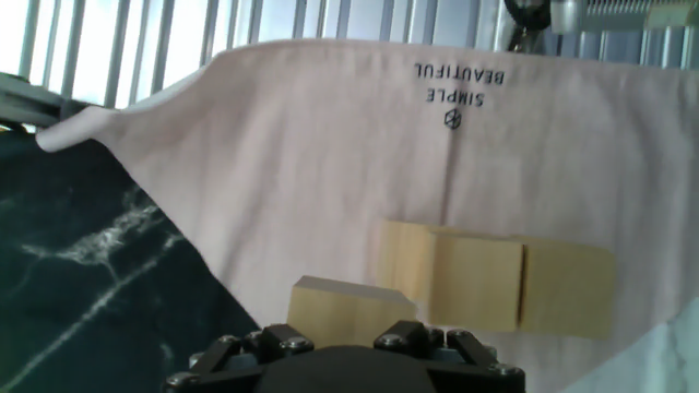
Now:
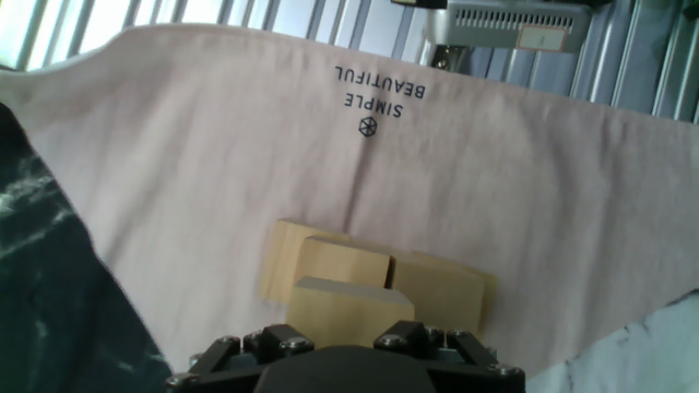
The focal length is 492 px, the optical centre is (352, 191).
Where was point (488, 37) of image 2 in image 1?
[617, 21]
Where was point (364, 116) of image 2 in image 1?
[448, 109]
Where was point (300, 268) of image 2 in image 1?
[436, 264]
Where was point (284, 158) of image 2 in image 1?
[375, 160]
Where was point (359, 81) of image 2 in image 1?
[439, 75]
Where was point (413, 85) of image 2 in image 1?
[492, 72]
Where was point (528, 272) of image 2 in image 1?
[623, 240]
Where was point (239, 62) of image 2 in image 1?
[321, 72]
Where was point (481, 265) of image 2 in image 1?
[577, 239]
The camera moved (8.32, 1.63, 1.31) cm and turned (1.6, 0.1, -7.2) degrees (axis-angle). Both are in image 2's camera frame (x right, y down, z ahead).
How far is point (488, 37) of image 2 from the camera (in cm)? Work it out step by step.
Match in image 1: (617, 21)
Lens distortion: small
With the camera's turn undone = (617, 21) rotated by (-1.6, -0.1, 7.2) degrees = (632, 70)
Parallax in x = 632 − 488 = 144 px
Pixels from centre = 632 − 352 = 280 px
Depth = (focal length × move right − pixels from centre × move ahead) ÷ parallax = (492 × 8.32 − 280 × 1.31) ÷ 144 = (4093.44 − 366.8) ÷ 144 = 3726.64 ÷ 144 = 25.9 cm
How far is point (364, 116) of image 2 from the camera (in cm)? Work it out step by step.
Match in image 1: (448, 109)
Lens distortion: small
With the camera's turn undone = (448, 109) rotated by (-1.6, -0.1, 7.2) degrees = (455, 136)
Parallax in x = 455 − 364 = 91 px
Pixels from centre = 455 − 352 = 103 px
Depth = (focal length × move right − pixels from centre × move ahead) ÷ parallax = (492 × 8.32 − 103 × 1.31) ÷ 91 = (4093.44 − 134.93) ÷ 91 = 3958.51 ÷ 91 = 43.5 cm
